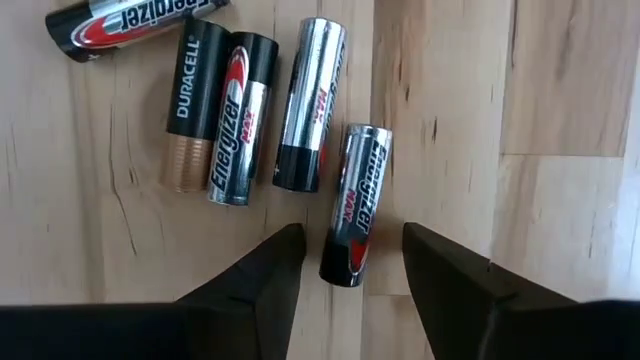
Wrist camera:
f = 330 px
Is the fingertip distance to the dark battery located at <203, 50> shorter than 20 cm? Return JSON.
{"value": true}
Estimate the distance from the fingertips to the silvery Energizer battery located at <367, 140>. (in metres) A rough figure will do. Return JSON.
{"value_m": 0.04}
